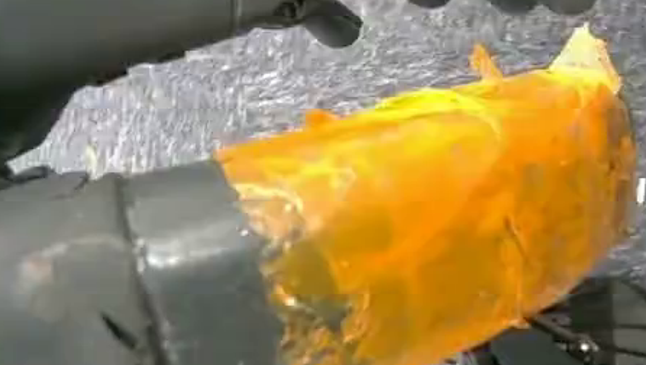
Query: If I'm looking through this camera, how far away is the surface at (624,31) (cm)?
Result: 59.9 centimetres
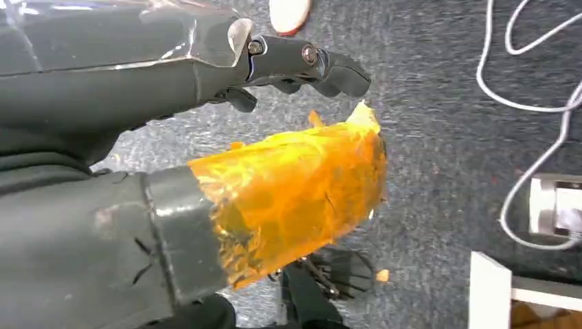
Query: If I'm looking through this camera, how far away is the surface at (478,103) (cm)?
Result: 60.2 centimetres
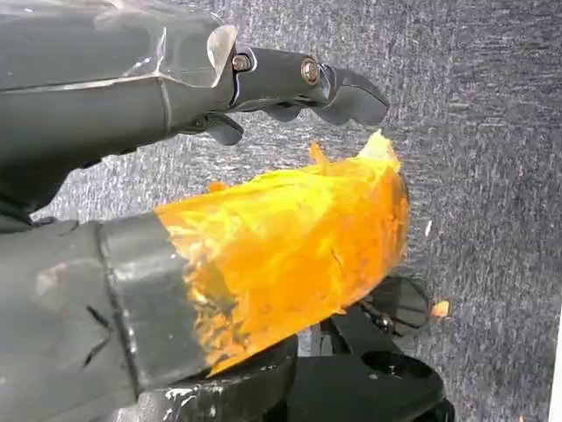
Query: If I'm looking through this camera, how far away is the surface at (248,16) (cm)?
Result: 75.9 centimetres
